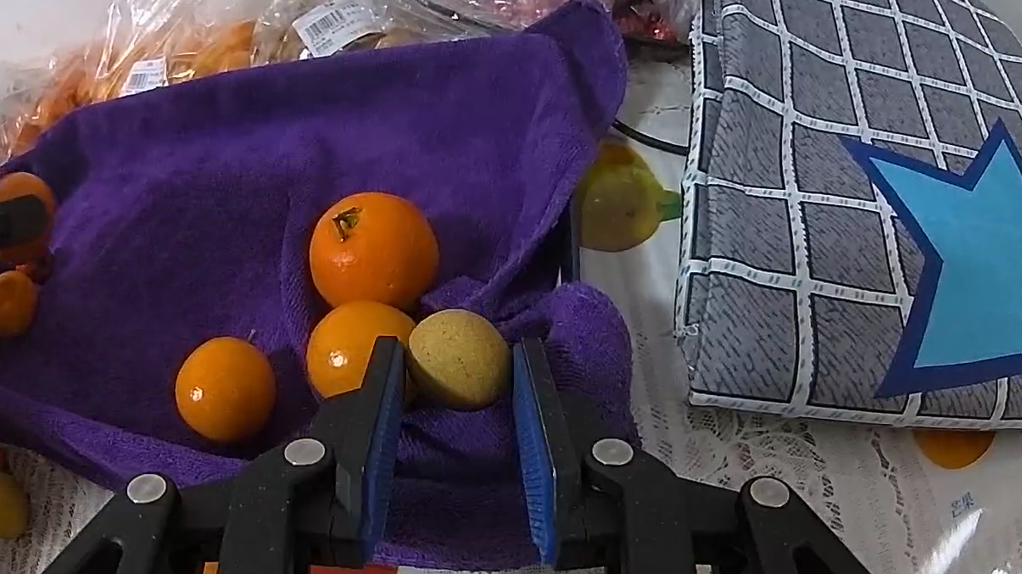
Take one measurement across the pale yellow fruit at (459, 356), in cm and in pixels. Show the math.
Actual size ≈ 2.3 cm
Edges: (459, 309), (459, 409)
Size in pixels = 409 − 309 = 100 px
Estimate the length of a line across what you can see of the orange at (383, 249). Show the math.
Actual size ≈ 4.2 cm
Edges: (310, 246), (438, 252)
Size in pixels = √((438 − 310)² + (252 − 246)²) = 128 px
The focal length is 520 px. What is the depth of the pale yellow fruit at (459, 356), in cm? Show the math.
Distance = focal length × actual size ÷ size in pixels = 520 × 2.3 ÷ 100 = 12.0 cm
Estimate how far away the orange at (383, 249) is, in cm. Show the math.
Distance = focal length × actual size ÷ size in pixels = 520 × 4.2 ÷ 128 = 17.1 cm
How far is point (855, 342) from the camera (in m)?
0.116
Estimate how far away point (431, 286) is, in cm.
16.8
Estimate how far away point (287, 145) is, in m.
0.260
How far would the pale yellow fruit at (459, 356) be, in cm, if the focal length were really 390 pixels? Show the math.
Distance = focal length × actual size ÷ size in pixels = 390 × 2.3 ÷ 100 = 9.0 cm
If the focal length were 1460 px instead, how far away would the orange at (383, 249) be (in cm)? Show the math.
Distance = focal length × actual size ÷ size in pixels = 1460 × 4.2 ÷ 128 = 47.9 cm
